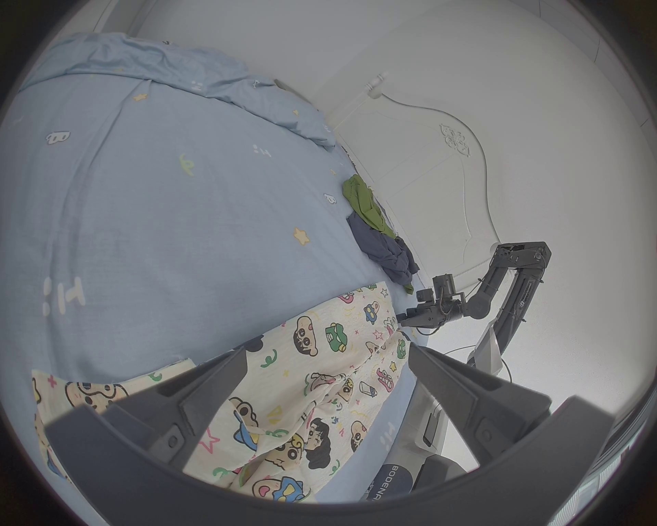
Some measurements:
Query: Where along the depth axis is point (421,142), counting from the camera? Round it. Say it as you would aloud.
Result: Thirty-one inches
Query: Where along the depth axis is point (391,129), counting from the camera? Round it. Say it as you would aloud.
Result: Thirty-four inches
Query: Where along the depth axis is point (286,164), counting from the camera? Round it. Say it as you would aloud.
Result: Sixteen inches
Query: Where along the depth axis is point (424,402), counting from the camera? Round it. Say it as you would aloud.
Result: Thirteen inches
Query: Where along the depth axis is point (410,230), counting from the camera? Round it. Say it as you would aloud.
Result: Thirty-five inches
